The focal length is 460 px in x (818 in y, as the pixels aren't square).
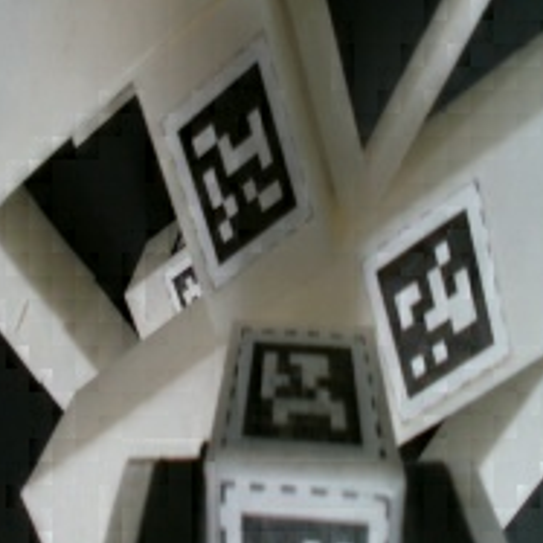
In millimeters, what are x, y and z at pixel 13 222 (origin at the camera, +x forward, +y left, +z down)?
(191, 108, -12)

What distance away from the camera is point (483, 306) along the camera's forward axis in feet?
0.332

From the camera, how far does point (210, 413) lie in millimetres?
110

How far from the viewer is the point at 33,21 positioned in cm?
9.3

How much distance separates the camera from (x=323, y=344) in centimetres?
8.4

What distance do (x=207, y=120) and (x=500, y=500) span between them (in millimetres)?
164

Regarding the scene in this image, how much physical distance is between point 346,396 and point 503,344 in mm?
48

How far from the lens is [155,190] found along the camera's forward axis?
8.03 inches

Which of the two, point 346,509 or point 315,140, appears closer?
point 346,509

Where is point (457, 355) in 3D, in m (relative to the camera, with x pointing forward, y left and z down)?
(0.104, -0.042, 0.011)

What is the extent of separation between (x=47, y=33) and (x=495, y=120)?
0.095 m

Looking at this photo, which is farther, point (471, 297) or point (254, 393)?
point (471, 297)

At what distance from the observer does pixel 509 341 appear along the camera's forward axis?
0.102 metres

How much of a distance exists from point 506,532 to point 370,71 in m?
0.146

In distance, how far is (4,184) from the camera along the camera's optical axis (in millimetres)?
101

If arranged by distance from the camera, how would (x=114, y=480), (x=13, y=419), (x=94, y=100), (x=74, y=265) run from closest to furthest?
(x=94, y=100) → (x=114, y=480) → (x=74, y=265) → (x=13, y=419)

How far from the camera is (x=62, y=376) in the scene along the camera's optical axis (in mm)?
190

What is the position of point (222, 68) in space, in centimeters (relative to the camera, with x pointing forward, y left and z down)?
(9.4, 1.0, -2.4)

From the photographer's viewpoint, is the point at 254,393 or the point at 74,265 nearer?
the point at 254,393

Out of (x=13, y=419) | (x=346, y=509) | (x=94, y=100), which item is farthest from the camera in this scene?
(x=13, y=419)

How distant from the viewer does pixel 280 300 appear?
0.104 meters
